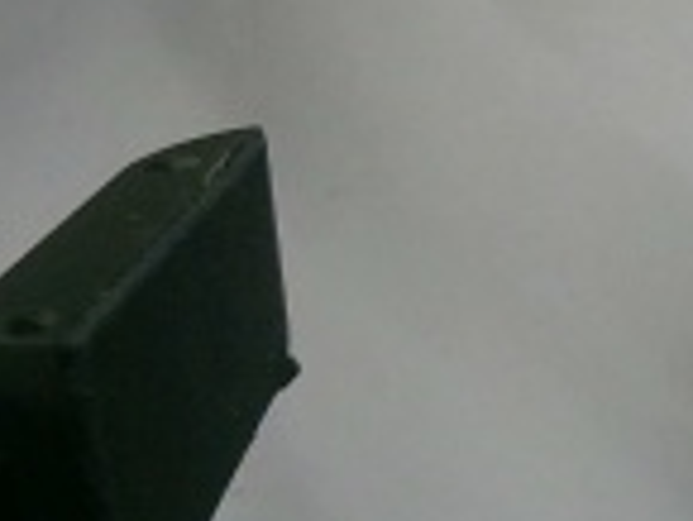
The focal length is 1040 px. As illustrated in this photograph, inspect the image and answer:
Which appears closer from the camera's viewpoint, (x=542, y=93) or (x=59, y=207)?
(x=542, y=93)

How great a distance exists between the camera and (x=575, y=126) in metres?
0.198

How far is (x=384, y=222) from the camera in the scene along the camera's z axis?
0.205m

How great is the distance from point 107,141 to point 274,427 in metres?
0.092

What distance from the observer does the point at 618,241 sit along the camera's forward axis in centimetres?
18.0

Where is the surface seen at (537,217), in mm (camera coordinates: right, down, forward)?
(35, -8, 190)

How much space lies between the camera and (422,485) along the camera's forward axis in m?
0.173

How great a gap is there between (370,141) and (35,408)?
15.0cm

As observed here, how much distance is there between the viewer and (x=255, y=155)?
4.04 inches

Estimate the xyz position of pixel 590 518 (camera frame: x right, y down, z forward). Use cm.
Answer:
(3.7, 4.0, 15.7)

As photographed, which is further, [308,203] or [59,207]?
[59,207]

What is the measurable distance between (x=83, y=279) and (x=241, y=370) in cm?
2.1

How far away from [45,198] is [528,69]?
0.112 m

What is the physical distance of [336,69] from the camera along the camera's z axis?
0.234 metres

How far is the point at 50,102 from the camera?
269 millimetres

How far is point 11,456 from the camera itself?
7.6 centimetres

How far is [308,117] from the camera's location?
0.230m

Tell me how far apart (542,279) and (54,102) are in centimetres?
13.9

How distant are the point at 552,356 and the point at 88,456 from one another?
112 millimetres

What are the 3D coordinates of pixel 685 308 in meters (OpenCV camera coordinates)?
(0.056, 0.008, 0.167)
